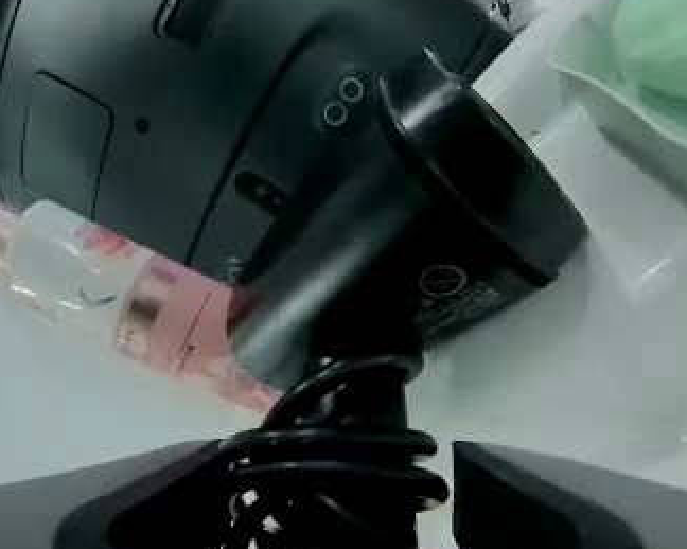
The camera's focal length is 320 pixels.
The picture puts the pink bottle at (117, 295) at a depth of 128 mm.
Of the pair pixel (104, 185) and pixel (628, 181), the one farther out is pixel (104, 185).
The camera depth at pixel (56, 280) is 118 mm.
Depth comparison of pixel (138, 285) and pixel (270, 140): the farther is pixel (270, 140).
